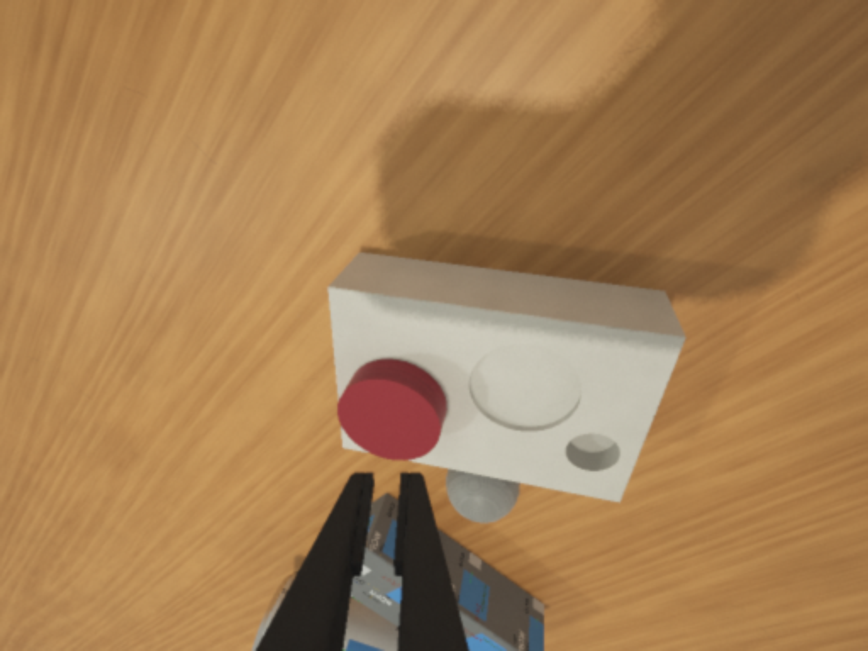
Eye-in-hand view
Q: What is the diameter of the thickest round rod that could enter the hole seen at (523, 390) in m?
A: 0.05
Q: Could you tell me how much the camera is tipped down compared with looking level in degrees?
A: 56
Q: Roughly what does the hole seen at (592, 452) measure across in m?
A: 0.02
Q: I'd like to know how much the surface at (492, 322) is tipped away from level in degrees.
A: 0
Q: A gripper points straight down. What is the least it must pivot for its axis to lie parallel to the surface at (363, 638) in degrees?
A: 8
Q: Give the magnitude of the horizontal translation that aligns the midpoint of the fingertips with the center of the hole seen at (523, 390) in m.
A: 0.05
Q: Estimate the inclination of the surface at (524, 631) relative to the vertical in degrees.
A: 0
